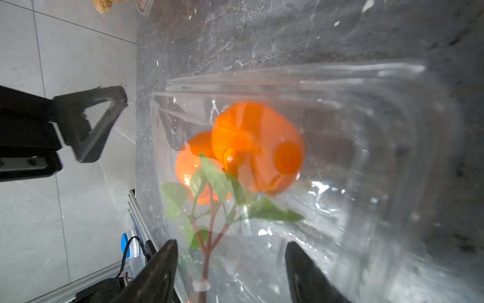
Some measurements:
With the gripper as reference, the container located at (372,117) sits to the right.
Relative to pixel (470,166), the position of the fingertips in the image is lower.
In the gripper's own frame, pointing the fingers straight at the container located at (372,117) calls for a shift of 8.2 cm to the right and 6.0 cm up.
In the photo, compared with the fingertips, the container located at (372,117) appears higher.
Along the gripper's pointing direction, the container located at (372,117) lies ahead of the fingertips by 3.7 cm.
